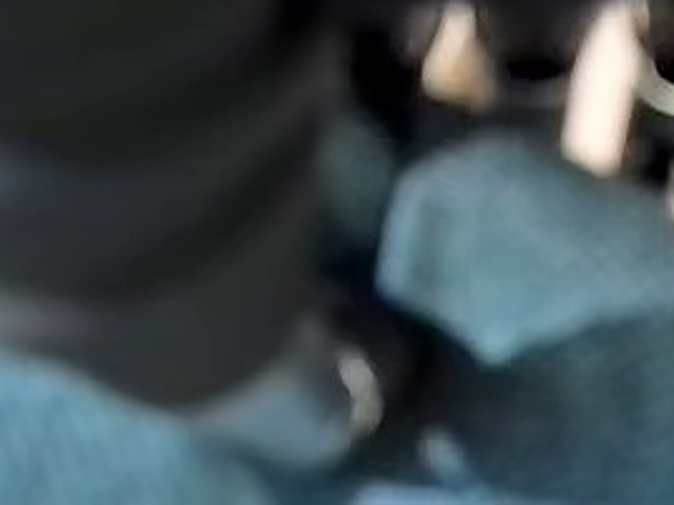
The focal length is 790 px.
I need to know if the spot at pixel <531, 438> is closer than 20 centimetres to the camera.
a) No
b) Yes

b) Yes

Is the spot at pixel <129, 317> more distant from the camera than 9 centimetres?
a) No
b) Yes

a) No

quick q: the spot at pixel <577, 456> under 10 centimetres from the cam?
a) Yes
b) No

a) Yes

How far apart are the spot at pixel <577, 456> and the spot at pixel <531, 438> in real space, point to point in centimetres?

0.5 centimetres.

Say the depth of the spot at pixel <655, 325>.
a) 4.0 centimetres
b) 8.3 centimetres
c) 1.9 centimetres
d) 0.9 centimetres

b) 8.3 centimetres

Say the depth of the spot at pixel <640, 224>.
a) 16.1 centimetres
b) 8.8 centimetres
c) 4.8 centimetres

b) 8.8 centimetres

